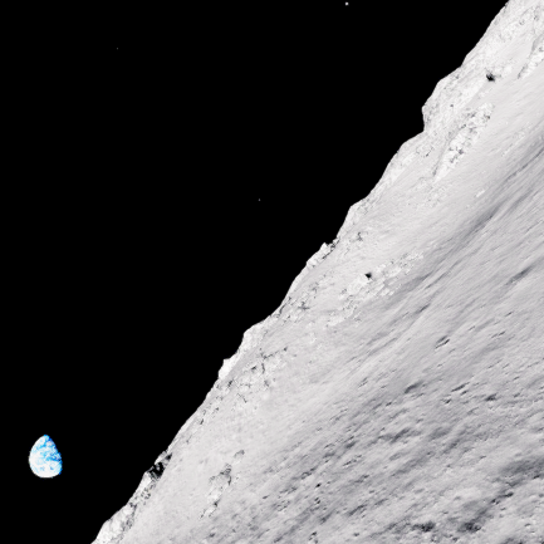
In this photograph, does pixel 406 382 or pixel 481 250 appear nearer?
pixel 406 382

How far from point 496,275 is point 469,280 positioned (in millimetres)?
2606

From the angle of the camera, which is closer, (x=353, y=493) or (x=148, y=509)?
(x=353, y=493)

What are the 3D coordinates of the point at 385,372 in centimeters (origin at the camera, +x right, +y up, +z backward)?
(615, -546, -2104)

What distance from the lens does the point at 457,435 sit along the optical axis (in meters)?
11.4

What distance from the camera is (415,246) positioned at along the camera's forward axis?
123 feet

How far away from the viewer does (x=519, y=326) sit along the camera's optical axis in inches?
524

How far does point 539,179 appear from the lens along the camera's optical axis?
24080mm

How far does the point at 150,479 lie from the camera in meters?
46.7

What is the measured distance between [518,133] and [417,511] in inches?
1597

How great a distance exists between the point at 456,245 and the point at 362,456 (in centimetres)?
1922

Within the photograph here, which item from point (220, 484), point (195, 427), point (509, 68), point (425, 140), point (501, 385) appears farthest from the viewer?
point (425, 140)

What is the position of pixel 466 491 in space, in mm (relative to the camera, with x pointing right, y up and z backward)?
(4833, -5447, -9366)

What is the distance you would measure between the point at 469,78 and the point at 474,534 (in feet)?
225

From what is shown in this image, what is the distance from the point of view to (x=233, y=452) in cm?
3361

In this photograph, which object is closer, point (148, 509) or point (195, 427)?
point (148, 509)

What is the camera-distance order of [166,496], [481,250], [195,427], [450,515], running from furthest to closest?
[195,427]
[166,496]
[481,250]
[450,515]

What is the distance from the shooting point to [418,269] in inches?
1270

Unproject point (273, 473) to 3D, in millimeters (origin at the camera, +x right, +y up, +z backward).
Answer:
(158, -12710, -24742)

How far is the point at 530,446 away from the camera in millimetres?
8883

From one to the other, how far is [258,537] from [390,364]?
35.2 feet

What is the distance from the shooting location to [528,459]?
8.66 metres

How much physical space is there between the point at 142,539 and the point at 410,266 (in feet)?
113
